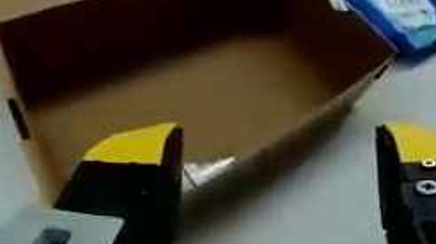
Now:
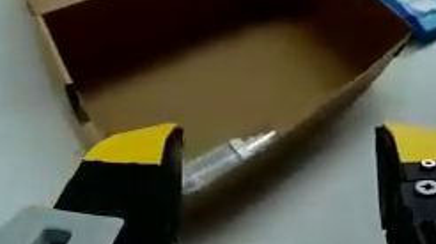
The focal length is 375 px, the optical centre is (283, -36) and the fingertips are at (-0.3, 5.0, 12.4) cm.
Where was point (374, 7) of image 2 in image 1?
[357, 24]
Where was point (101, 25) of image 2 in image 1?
[60, 37]
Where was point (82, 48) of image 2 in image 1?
[37, 61]
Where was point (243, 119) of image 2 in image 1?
[211, 140]
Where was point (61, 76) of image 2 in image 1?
[9, 91]
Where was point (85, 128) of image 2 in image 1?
[29, 145]
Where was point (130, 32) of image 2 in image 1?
[88, 45]
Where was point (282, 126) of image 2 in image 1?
[254, 147]
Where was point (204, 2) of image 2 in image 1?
[171, 14]
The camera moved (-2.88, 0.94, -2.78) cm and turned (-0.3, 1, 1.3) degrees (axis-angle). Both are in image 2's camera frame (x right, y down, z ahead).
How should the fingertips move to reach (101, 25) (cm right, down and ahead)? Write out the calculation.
Same point in image 1: (60, 37)
Lens distortion: too large to triangulate
Depth: about 26.4 cm
Right of the camera: about -14.0 cm
Down from the camera: about 4.7 cm
From the fingertips = (right, down, depth) - fingertips = (-14.0, 4.7, 26.4) - (-0.3, 5.0, 12.4) = (-13.7, -0.3, 14.0) cm
Would closing now pinch that exact spot? no
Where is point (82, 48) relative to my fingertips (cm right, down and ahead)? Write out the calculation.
Same point in image 1: (37, 61)
Lens distortion: too large to triangulate
Depth: about 25.8 cm
Right of the camera: about -15.7 cm
Down from the camera: about 6.6 cm
From the fingertips = (right, down, depth) - fingertips = (-15.7, 6.6, 25.8) - (-0.3, 5.0, 12.4) = (-15.4, 1.6, 13.4) cm
Would closing now pinch that exact spot? no
